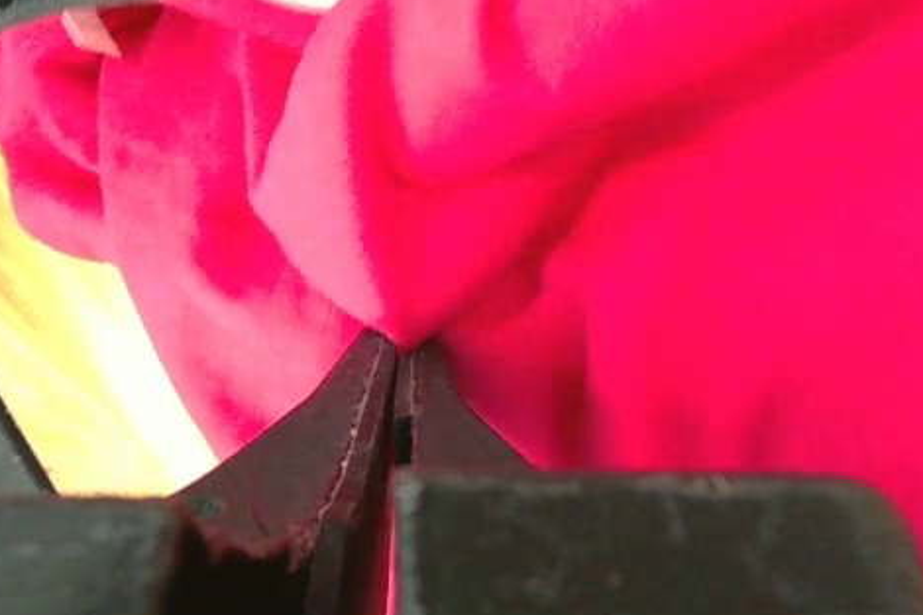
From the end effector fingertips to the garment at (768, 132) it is 7.0 centimeters.
